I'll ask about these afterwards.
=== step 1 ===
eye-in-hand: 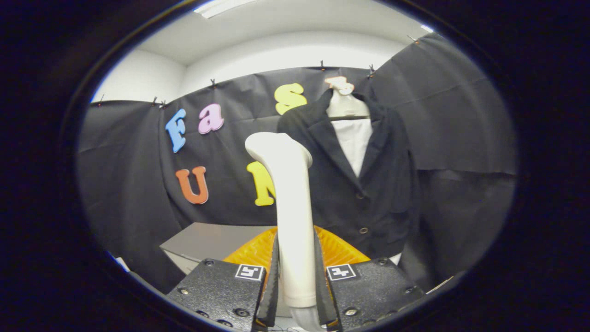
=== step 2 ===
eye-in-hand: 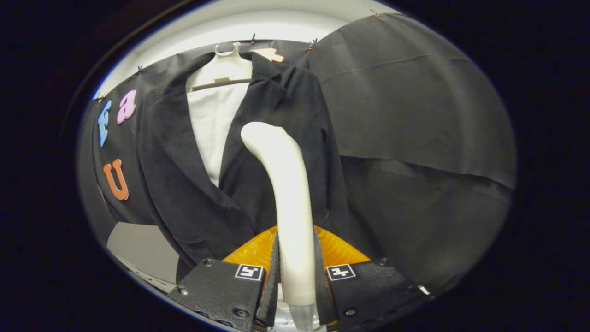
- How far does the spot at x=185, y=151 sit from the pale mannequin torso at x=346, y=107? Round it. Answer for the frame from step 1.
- 102 cm
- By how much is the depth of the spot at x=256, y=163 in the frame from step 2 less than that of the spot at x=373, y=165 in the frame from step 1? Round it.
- 14 cm
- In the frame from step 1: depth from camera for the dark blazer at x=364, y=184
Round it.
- 36 cm
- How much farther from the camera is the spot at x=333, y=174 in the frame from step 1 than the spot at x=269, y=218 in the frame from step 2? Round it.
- 13 cm
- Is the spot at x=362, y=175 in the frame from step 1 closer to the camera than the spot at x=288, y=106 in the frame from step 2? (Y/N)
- N
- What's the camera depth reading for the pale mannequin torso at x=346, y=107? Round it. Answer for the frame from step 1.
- 39 cm
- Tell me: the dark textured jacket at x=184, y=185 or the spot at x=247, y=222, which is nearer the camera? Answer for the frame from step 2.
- the dark textured jacket at x=184, y=185
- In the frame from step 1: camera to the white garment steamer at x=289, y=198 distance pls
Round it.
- 12 cm
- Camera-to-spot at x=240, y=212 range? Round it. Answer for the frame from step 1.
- 86 cm
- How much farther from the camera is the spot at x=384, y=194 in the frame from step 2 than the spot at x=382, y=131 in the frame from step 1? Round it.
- 8 cm
